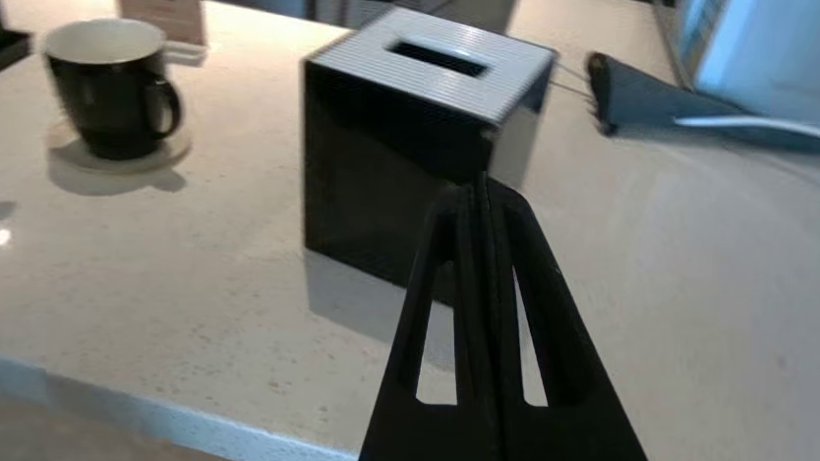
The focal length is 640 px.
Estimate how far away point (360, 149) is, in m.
0.403
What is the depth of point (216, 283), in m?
0.440
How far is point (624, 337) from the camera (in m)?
0.450
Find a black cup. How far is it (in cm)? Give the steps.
Position in the image: (120, 99)
Edge pixels: (99, 19), (131, 158)
Span in the image = √((131 - 99)² + (158 - 19)²) = 143 px
Physical span ≈ 11.8 cm
Distance from the camera = focal length × physical span / span in the image = 640 × 11.8 / 143 = 52.8 cm
